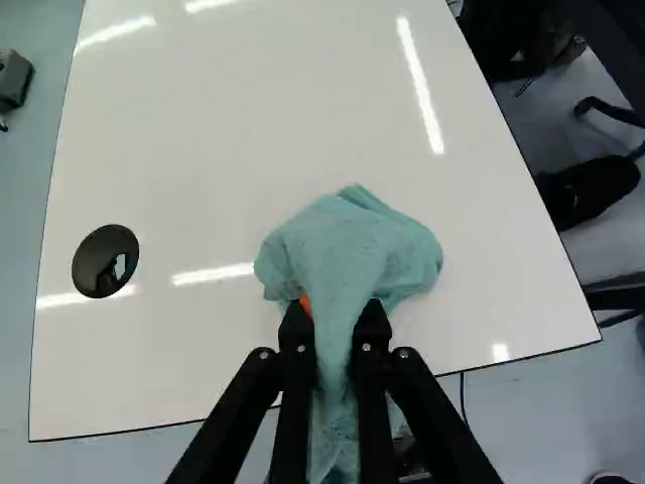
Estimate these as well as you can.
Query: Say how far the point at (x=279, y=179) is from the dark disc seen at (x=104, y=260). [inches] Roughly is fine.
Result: around 9 inches
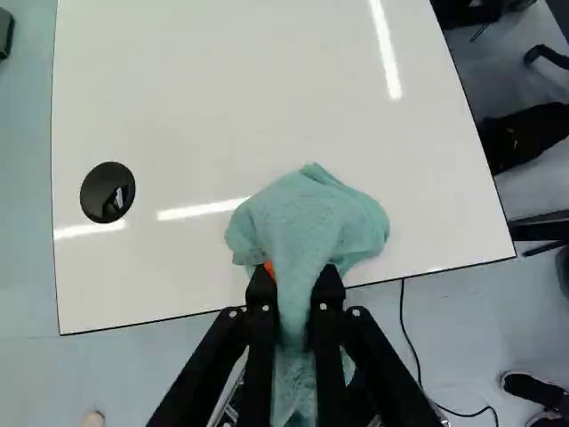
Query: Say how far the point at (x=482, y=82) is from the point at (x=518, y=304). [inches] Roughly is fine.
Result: around 43 inches
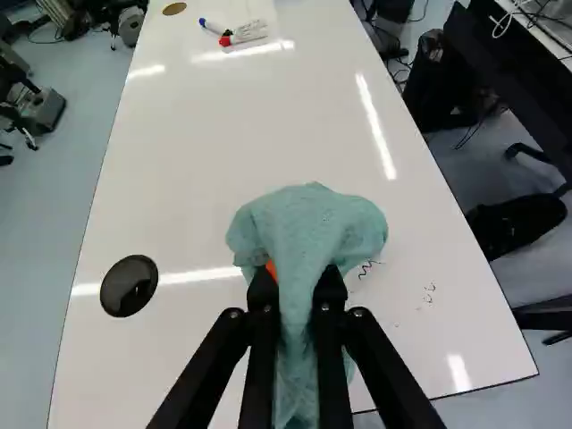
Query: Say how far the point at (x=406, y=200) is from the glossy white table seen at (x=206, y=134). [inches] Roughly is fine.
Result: around 15 inches
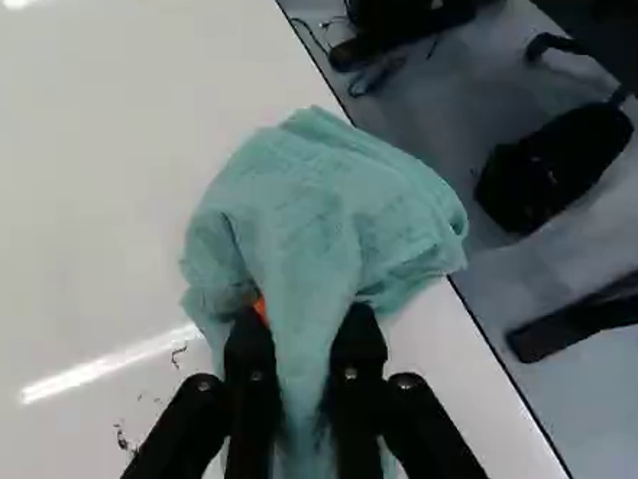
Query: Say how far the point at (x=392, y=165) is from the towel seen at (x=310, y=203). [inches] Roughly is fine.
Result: around 2 inches
